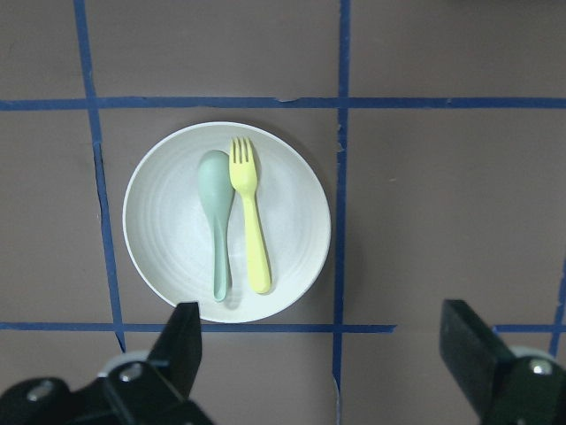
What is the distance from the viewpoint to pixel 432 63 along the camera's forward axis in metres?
0.38

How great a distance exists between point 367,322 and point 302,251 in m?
0.11

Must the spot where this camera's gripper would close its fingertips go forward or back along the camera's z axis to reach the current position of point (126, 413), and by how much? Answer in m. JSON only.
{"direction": "back", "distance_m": 0.076}

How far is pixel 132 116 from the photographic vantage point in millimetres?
390

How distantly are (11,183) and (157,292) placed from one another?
7.07 inches

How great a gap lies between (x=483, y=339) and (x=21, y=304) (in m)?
0.47

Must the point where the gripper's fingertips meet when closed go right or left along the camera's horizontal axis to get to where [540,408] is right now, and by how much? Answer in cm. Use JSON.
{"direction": "right", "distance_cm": 3.8}

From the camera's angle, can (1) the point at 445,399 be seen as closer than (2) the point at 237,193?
No

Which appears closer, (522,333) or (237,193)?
(237,193)

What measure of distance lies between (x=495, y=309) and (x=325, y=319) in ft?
0.59

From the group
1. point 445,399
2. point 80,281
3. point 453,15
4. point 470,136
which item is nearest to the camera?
point 453,15

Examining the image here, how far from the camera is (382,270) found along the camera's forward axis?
430mm

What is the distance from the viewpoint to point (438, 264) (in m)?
0.43

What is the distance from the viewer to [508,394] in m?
0.09

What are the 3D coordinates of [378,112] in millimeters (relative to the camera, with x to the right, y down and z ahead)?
(82, -93, 388)

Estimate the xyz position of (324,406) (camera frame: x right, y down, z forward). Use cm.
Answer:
(3.9, 22.4, 47.3)

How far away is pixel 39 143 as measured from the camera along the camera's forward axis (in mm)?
395

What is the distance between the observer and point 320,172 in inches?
15.95

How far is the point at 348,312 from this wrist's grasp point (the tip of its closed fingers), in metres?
0.30

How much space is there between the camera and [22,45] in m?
0.37

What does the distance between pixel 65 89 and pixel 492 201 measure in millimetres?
422

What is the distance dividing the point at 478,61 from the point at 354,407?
38.7cm

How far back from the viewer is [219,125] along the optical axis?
37.1 centimetres

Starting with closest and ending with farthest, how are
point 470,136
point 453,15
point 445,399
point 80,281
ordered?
1. point 453,15
2. point 470,136
3. point 80,281
4. point 445,399

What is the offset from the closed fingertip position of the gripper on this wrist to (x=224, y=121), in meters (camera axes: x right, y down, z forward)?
(-0.070, -0.118, 0.210)

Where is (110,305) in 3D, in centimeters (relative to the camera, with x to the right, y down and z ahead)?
(-19.1, 10.1, 44.1)

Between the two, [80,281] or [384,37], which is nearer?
[384,37]
